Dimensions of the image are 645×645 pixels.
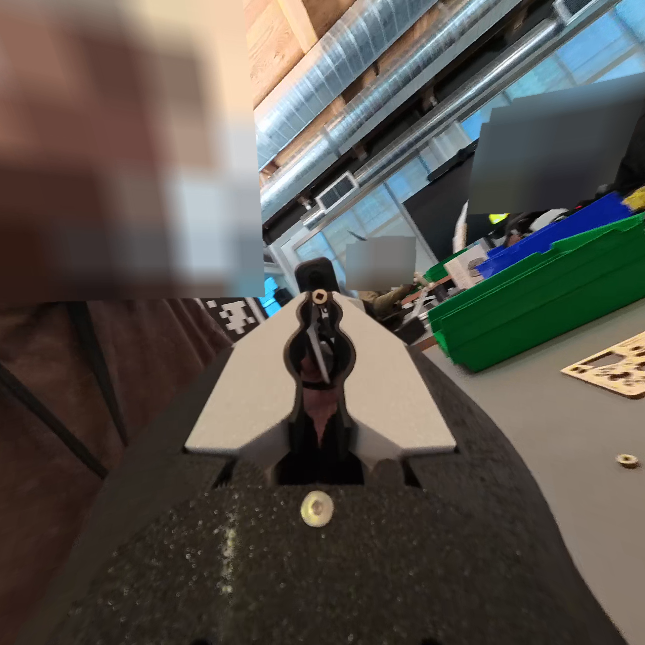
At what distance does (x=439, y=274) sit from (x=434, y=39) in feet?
8.655

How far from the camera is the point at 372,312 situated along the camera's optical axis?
244mm

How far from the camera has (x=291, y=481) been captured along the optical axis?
0.256 m

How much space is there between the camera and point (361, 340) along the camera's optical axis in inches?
3.86

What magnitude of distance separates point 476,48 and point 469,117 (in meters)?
0.891

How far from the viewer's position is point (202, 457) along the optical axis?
62 millimetres

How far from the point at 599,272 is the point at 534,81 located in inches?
236.49

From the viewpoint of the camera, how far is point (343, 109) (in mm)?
3052

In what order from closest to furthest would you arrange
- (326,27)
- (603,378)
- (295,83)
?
1. (603,378)
2. (295,83)
3. (326,27)

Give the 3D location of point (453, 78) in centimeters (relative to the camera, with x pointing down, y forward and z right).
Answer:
(-364.2, 403.3, 195.5)

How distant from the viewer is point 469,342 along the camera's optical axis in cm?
42.0

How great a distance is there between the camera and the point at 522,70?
404.7cm

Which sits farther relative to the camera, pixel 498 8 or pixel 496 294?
pixel 498 8

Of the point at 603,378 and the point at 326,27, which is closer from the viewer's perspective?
the point at 603,378

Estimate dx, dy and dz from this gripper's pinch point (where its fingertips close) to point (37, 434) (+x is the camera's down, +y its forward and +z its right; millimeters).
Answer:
(99, 51, -213)

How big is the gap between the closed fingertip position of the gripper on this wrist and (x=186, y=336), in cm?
28.1

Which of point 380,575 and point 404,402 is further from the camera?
point 404,402

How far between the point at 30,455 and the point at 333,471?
23.2 cm

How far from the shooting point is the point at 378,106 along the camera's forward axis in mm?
3015

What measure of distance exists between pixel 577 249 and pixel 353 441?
465mm

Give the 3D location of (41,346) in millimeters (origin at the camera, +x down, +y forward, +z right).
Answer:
(20, 234, -242)

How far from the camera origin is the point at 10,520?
174mm

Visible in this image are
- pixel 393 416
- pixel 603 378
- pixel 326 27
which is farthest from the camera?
pixel 326 27

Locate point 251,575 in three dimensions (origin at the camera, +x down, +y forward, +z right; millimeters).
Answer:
(39, 42, -11)

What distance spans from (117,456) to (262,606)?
271 mm

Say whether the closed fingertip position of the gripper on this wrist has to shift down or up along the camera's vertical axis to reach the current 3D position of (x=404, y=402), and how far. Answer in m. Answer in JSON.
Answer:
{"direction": "down", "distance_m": 0.037}

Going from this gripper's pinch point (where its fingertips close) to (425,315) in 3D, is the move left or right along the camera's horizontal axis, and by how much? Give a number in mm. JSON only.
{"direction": "right", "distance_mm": 477}
